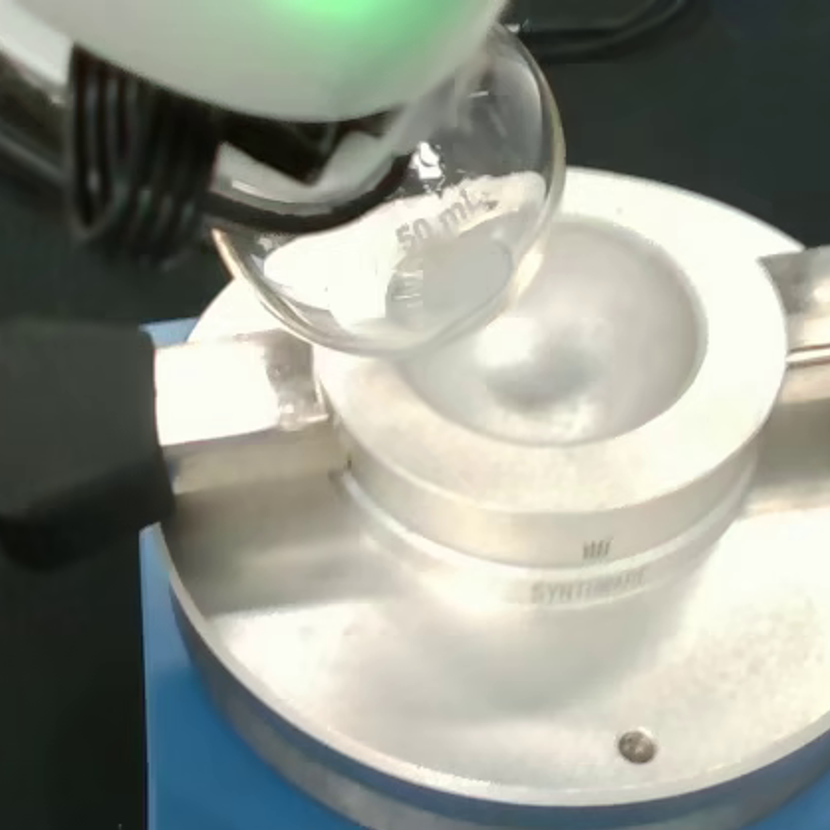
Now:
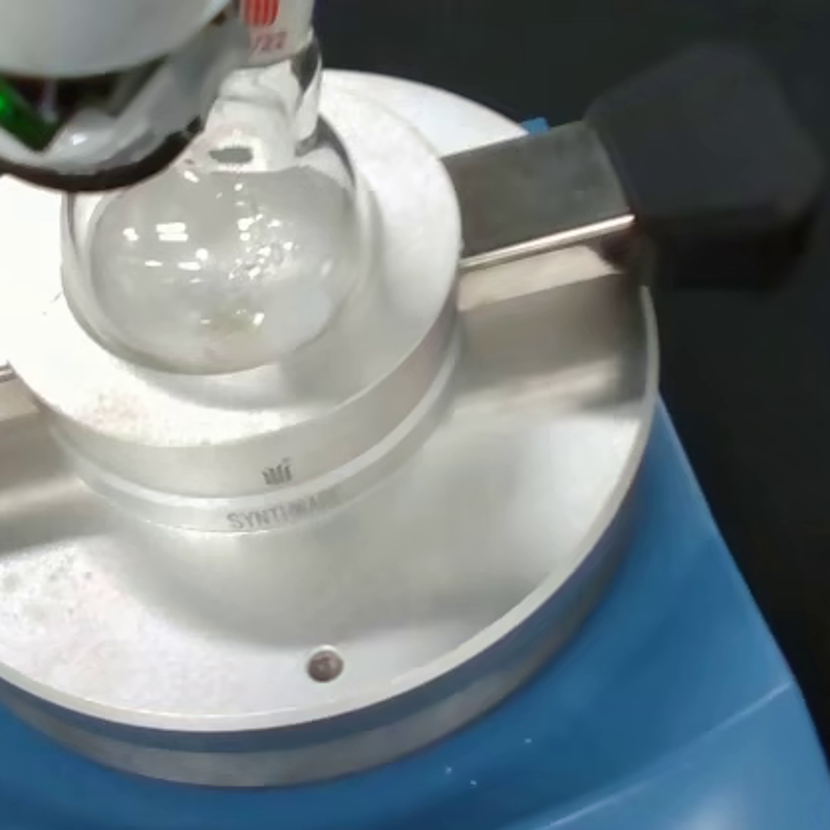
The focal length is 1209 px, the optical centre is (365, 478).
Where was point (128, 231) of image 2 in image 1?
[474, 298]
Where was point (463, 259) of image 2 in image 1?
[789, 354]
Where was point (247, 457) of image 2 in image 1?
[575, 528]
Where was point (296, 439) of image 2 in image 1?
[627, 515]
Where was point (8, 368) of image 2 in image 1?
[331, 422]
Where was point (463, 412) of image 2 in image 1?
[758, 506]
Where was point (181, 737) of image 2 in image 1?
[483, 807]
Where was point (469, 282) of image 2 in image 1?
[783, 379]
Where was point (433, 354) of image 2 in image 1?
[754, 444]
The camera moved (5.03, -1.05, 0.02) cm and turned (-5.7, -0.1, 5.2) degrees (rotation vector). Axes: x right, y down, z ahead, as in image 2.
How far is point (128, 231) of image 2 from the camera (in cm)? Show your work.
Same point in image 1: (474, 298)
Lens distortion: small
With the camera's turn undone = (474, 298) rotated by (5.7, 0.1, -5.2) degrees = (456, 163)
Shift in x = 456 − 128 = 328 px
Pixels from centre = 456 − 365 = 91 px
Depth = (focal length × move right − pixels from centre × move ahead) ÷ shift = (1209 × 5.03 − 91 × 0.02) ÷ 328 = (6081.27 − 1.82) ÷ 328 = 6079.45 ÷ 328 = 18.5 cm
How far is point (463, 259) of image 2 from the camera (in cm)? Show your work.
Same point in image 1: (789, 354)
Lens distortion: small
With the camera's turn undone = (789, 354) rotated by (5.7, 0.1, -5.2) degrees = (780, 192)
Shift in x = 780 − 463 = 317 px
Pixels from centre = 780 − 365 = 415 px
Depth = (focal length × move right − pixels from centre × move ahead) ÷ shift = (1209 × 5.03 − 415 × 0.02) ÷ 317 = (6081.27 − 8.3) ÷ 317 = 6072.97 ÷ 317 = 19.2 cm
